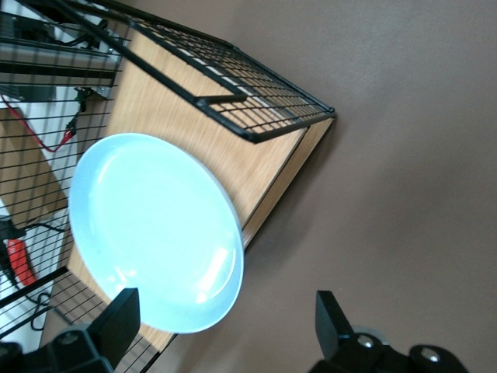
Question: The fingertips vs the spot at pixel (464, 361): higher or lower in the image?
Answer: The fingertips are higher in the image.

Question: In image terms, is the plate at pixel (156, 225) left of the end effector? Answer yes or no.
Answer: Yes.

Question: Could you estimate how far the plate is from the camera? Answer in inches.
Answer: 11.0 inches, roughly.

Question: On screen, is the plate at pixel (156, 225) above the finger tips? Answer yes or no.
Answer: Yes.

